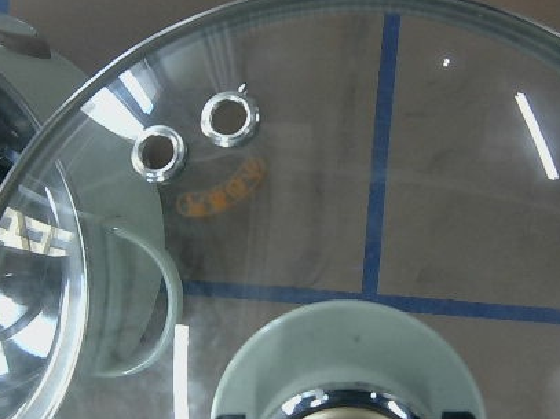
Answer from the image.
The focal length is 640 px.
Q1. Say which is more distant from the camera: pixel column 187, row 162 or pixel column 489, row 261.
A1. Pixel column 489, row 261.

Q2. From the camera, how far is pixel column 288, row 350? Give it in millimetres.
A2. 156 mm.

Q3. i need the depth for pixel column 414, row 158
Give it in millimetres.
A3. 360 mm.

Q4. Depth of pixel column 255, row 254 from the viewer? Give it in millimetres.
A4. 351 mm.

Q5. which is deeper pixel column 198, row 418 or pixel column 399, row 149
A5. Pixel column 399, row 149.

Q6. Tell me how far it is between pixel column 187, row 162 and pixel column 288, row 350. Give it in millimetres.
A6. 130 mm.

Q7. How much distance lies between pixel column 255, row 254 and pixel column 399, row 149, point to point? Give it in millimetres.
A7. 101 mm.

